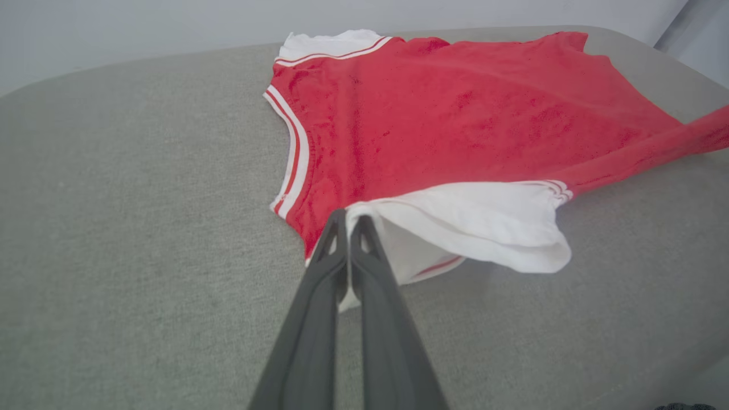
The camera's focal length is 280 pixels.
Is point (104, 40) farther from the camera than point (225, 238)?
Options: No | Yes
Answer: Yes
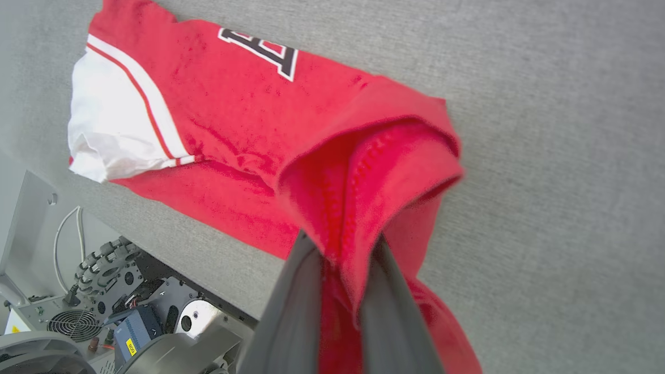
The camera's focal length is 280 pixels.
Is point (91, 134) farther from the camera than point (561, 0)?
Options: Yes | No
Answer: Yes
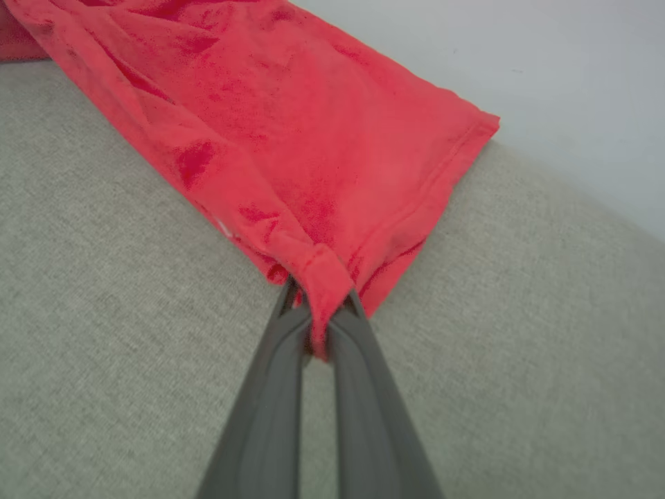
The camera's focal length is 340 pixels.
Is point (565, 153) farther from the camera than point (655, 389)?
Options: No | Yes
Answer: Yes
